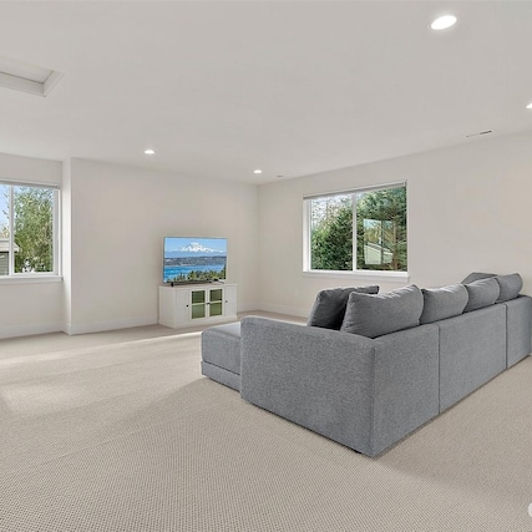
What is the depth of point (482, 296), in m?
3.32
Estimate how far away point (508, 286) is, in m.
3.87
